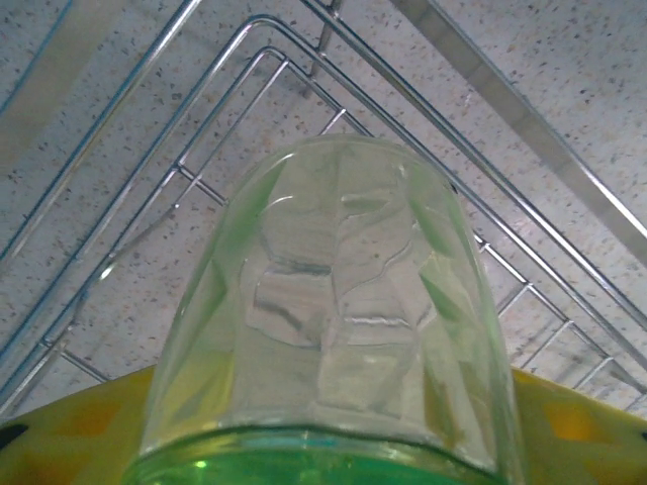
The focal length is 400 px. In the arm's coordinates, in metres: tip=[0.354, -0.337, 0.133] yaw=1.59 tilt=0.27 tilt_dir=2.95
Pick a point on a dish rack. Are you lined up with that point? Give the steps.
Dish rack: at (456, 140)
Going straight down, the gripper lands at: (318, 260)
Offset right in the image ≈ 0.069 m
Offset up in the image ≈ 0.061 m
Image right, in the arm's axes = (cos(yaw), sin(yaw)) = (cos(1.59), sin(1.59)) = (-0.019, 1.000)
Image up, in the arm's axes = (-sin(yaw), cos(yaw)) = (-1.000, -0.019)
Move = offset right * image right + offset up * image up = 0.069 * (-0.019, 1.000) + 0.061 * (-1.000, -0.019) = (-0.062, 0.068) m
Target = tip + move = (0.354, -0.337) + (-0.062, 0.068) = (0.292, -0.269) m
Distance to move = sqrt((-0.062)^2 + 0.068^2) = 0.092 m
Lined up (within 0.02 m)? 0.092 >= 0.02, so no
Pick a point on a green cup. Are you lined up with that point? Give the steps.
Green cup: at (334, 323)
Going straight down, the gripper lands at: (318, 260)
Offset right in the image ≈ 0.000 m
Offset up in the image ≈ 0.028 m (measured in the arm's xy plane; from this camera angle, the point appears below the landing spot)
Image right, in the arm's axes = (cos(yaw), sin(yaw)) = (cos(1.59), sin(1.59)) = (-0.019, 1.000)
Image up, in the arm's axes = (-sin(yaw), cos(yaw)) = (-1.000, -0.019)
Move = offset right * image right + offset up * image up = 0.000 * (-0.019, 1.000) + 0.028 * (-1.000, -0.019) = (-0.028, -0.001) m
Target = tip + move = (0.354, -0.337) + (-0.028, -0.001) = (0.326, -0.338) m
Distance to move = sqrt((-0.028)^2 + (-0.001)^2) = 0.028 m
Lined up (within 0.02 m)? 0.028 >= 0.02, so no
